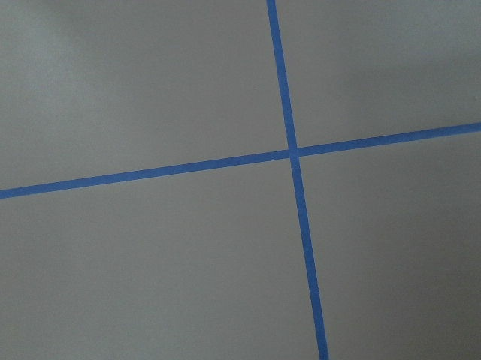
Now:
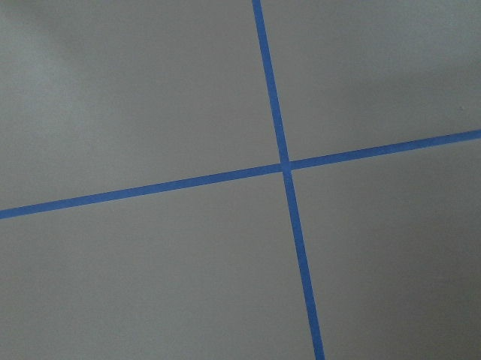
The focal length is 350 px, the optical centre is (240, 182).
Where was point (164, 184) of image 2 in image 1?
[170, 167]
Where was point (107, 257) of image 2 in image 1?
[110, 240]
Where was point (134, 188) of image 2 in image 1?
[139, 171]
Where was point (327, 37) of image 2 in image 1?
[340, 21]
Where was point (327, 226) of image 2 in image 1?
[334, 214]
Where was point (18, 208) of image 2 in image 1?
[21, 189]
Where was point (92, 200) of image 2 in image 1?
[96, 182]
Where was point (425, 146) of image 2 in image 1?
[436, 136]
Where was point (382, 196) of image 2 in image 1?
[390, 185]
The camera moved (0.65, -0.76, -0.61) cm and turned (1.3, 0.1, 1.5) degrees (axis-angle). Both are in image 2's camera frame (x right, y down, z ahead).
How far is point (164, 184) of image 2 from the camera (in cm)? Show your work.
Same point in image 1: (170, 167)
Lens distortion: small
Without the rotation = (170, 167) rotated by (-1.3, -0.1, -1.5) degrees = (169, 177)
Disparity in y = 177 - 184 = -7 px, too small to triangulate
Depth ≈ 40.4 cm
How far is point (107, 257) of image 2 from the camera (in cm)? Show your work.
Same point in image 1: (110, 240)
Lens distortion: small
Without the rotation = (110, 240) rotated by (-1.3, -0.1, -1.5) degrees = (110, 252)
Disparity in y = 252 - 257 = -5 px, too small to triangulate
Depth ≈ 40.3 cm
